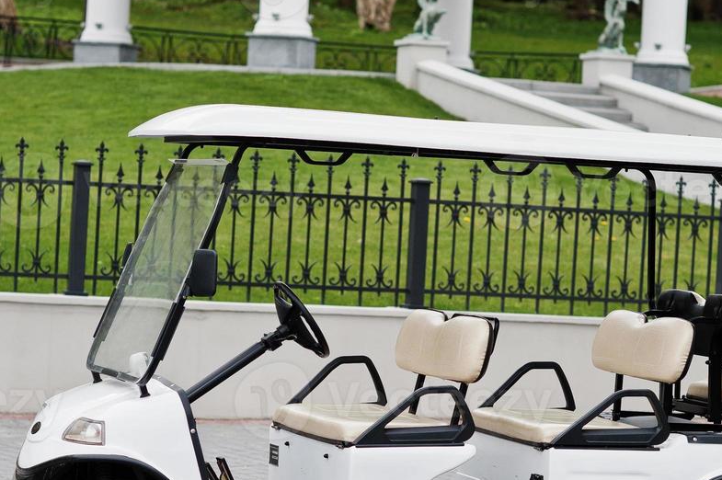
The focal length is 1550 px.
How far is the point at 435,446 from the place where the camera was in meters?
7.21

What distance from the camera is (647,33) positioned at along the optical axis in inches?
1032

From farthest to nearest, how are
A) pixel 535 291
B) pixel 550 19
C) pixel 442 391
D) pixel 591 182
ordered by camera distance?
pixel 550 19 → pixel 591 182 → pixel 535 291 → pixel 442 391

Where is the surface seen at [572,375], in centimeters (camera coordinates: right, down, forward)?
(182, 117, 1340)

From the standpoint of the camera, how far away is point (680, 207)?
12.6 meters

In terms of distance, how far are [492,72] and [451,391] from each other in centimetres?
2279

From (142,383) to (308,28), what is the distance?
726 inches

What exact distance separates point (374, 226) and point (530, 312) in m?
2.47

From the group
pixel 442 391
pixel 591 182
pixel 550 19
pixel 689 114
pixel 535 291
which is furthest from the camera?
pixel 550 19

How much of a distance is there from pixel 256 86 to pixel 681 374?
16.3 meters

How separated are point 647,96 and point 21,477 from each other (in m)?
18.2

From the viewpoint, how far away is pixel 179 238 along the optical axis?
24.3ft

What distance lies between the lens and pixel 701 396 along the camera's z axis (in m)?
8.41

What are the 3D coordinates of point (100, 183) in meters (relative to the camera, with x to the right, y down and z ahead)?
(-2.09, -0.45, 12.43)

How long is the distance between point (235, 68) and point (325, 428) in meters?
18.1

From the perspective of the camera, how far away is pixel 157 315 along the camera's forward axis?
7.30m

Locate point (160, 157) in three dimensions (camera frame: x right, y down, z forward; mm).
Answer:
(-2398, -985, 18518)

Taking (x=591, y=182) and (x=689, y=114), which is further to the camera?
(x=689, y=114)

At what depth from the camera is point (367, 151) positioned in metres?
7.17

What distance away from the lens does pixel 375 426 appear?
7076 mm

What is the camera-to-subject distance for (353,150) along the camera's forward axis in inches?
283

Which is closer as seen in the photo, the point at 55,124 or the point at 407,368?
the point at 407,368

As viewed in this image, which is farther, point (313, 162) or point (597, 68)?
point (597, 68)
